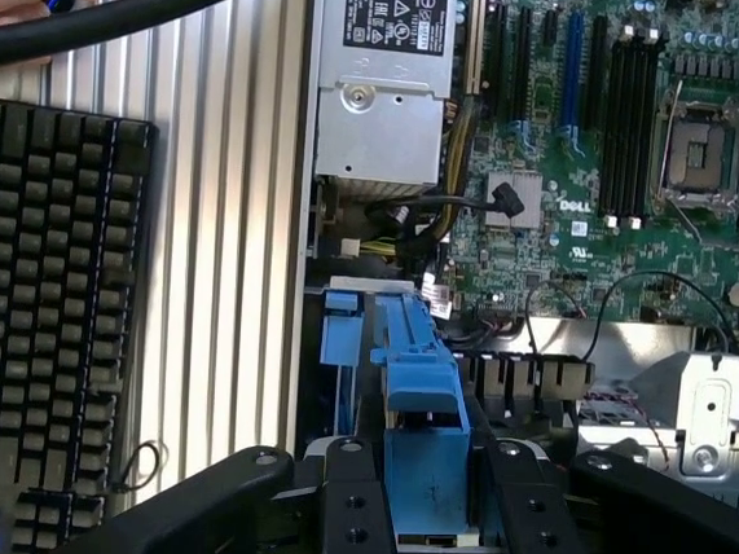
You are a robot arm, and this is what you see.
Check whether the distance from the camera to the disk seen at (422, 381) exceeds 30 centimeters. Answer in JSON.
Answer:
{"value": false}
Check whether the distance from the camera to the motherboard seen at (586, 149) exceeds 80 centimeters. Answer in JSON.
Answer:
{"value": false}
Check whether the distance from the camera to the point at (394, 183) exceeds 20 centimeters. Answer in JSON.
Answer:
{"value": true}
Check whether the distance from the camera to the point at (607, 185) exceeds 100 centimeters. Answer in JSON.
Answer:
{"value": false}
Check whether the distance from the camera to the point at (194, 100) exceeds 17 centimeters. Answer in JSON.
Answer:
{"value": true}
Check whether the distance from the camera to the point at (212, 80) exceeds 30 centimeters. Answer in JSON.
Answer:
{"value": true}
